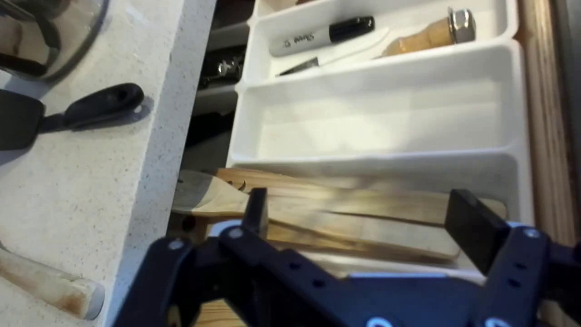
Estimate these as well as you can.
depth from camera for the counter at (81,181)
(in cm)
approximately 30.3cm
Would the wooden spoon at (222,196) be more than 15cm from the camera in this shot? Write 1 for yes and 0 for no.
1
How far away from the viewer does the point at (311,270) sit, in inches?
approximately 3.5in
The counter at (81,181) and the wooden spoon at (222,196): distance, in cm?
approximately 12.6cm
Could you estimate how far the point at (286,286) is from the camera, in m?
approximately 0.084m
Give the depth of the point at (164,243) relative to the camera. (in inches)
approximately 4.2in
